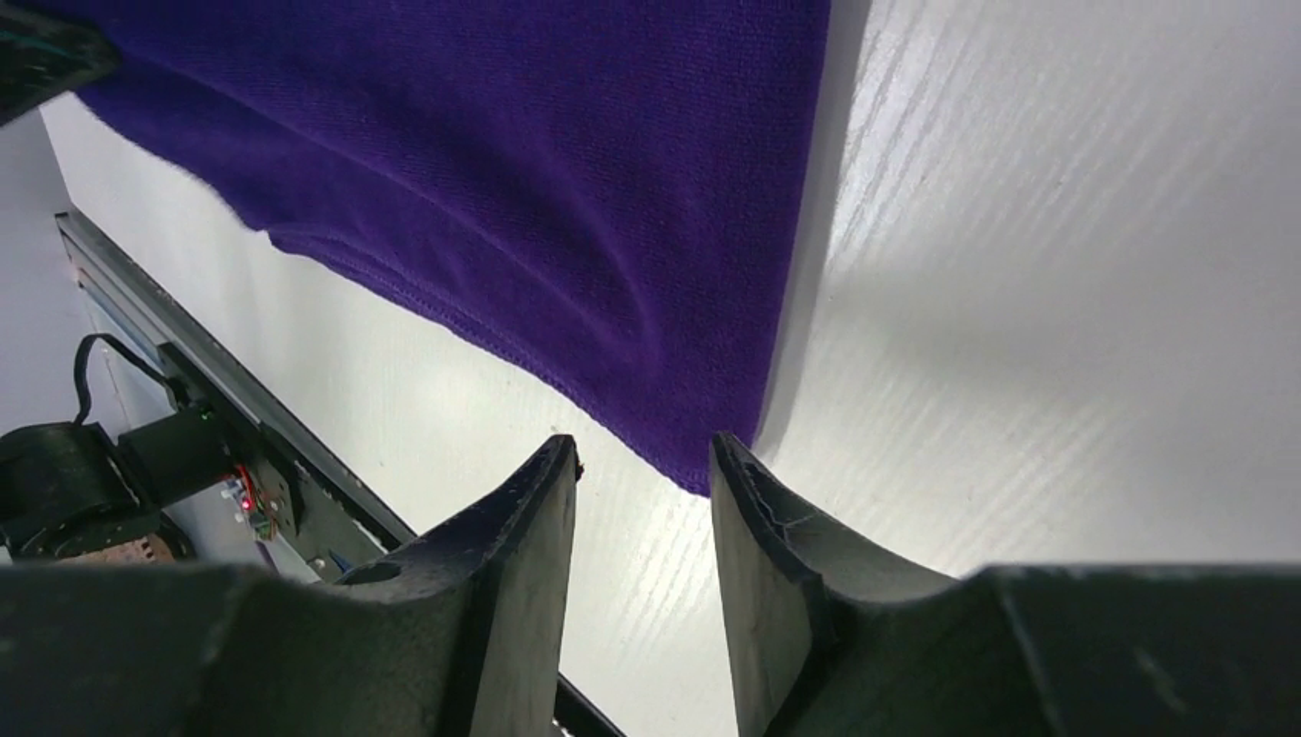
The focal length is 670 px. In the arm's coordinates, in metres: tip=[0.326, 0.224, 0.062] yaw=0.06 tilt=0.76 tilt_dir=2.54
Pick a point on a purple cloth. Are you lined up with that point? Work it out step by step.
Purple cloth: pixel (526, 160)
Spot straight below the gripper: (735, 378)
Offset right in the picture ≈ -0.067 m
Offset up in the picture ≈ 0.053 m
Picture right, in the arm's axes = (cos(yaw), sin(yaw)) = (cos(0.06), sin(0.06)) = (0.998, 0.060)
Picture up, in the arm's axes = (-sin(yaw), cos(yaw)) = (-0.060, 0.998)
Move = offset right × picture right + offset up × picture up = -0.067 × (0.998, 0.060) + 0.053 × (-0.060, 0.998) = (-0.070, 0.049) m
Goal = tip + move = (0.326, 0.224) + (-0.070, 0.049) = (0.256, 0.273) m
Length of the move = √((-0.070)² + 0.049²) = 0.085 m
Lined up (within 0.02 m)? 0.085 ≥ 0.02, so no
